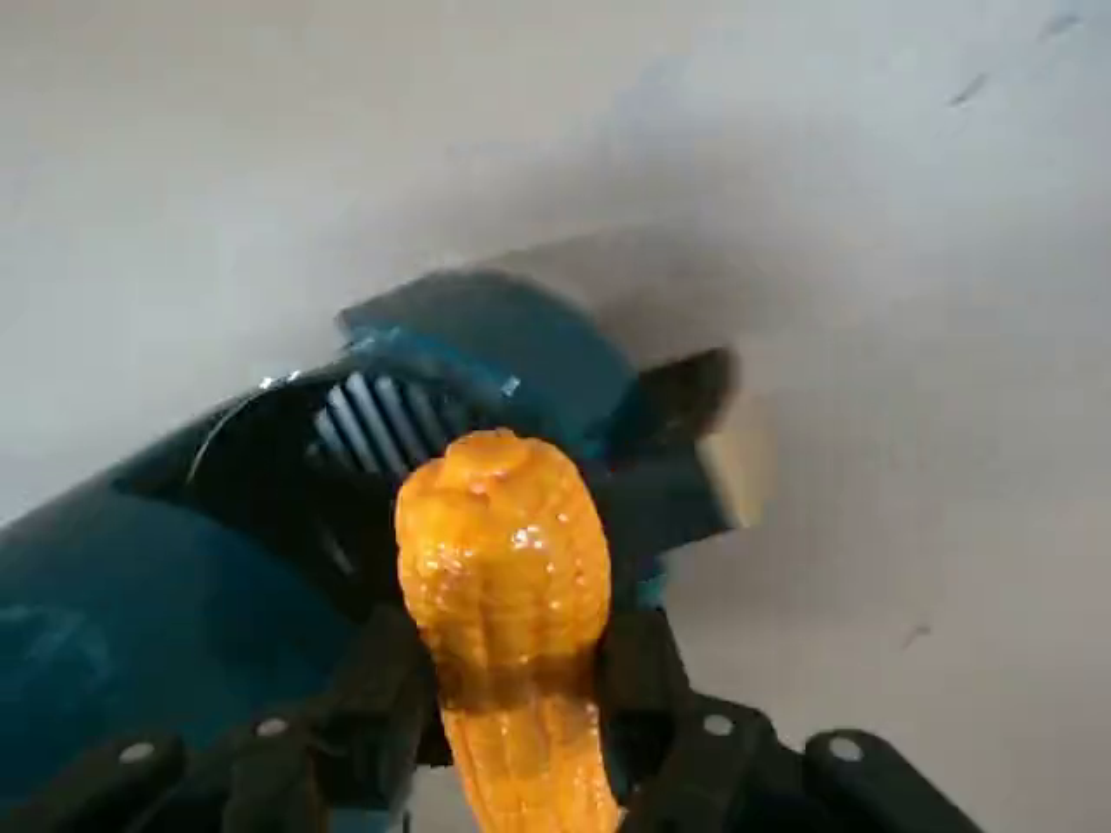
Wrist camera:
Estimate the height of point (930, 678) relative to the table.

around 0.0 cm

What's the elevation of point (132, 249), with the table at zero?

around 0.0 cm

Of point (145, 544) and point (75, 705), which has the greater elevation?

point (75, 705)

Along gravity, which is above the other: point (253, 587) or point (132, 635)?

point (132, 635)

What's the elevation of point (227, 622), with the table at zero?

around 16.6 cm

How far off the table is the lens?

around 32.3 cm

